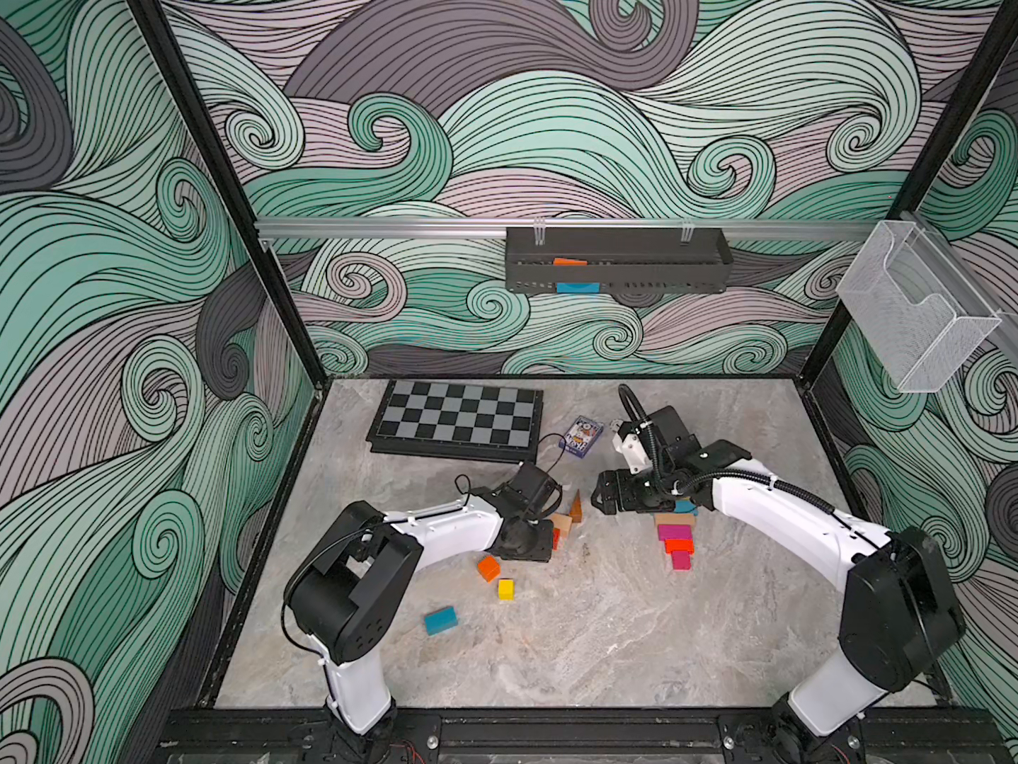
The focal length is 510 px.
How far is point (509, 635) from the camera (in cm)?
85.6
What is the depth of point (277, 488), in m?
1.094
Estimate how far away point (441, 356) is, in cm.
122.9
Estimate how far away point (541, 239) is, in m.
0.963
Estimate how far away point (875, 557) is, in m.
0.468
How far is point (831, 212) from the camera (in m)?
0.967
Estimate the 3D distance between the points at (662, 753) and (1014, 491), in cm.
63.6
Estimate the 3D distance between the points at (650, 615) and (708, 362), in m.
0.641
